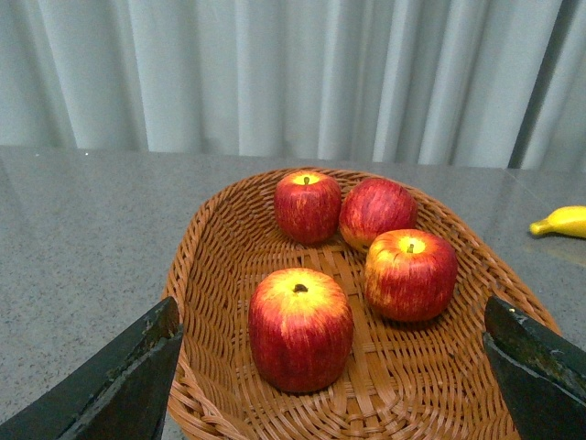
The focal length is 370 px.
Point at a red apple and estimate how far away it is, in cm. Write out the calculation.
Location: (299, 313)
Endpoints: (300, 268), (300, 391)
Size in the image = 391 − 268 = 123 px
True size ≈ 7.7 cm
Distance from the camera = focal length × true size ÷ size in the image = 370 × 7.7 ÷ 123 = 23.2 cm
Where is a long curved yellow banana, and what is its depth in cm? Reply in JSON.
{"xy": [566, 220], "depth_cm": 42.9}
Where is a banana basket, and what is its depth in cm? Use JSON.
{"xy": [416, 380], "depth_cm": 24.4}
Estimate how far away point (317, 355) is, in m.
0.211
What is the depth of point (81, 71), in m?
0.606
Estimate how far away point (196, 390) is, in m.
0.170
